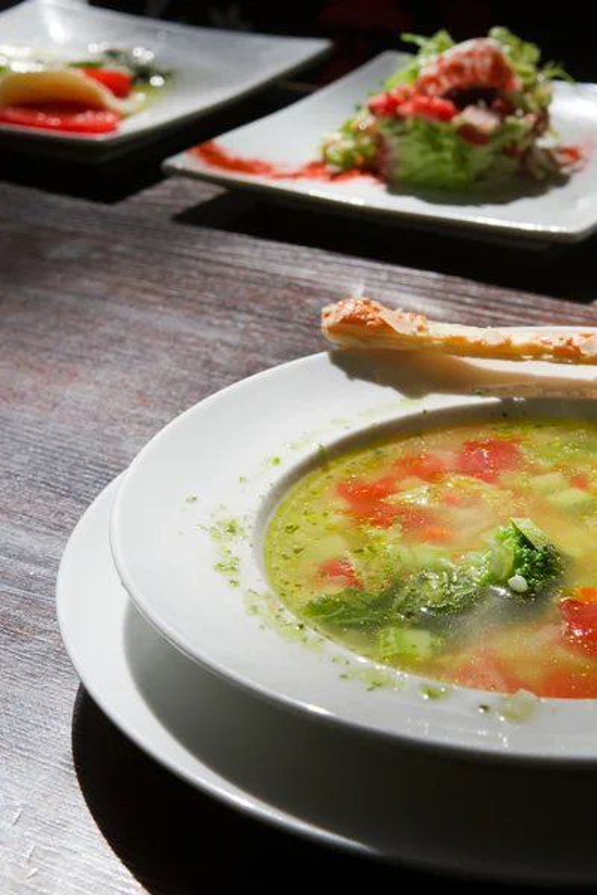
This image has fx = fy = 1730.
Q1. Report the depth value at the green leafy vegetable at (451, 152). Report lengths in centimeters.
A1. 92.5cm

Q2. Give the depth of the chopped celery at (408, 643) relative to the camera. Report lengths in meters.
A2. 0.538m

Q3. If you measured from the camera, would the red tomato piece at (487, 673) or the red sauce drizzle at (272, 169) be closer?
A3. the red tomato piece

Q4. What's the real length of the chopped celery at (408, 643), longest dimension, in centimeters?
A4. 1.9cm

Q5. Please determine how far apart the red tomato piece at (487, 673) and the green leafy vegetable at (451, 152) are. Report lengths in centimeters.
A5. 45.7cm

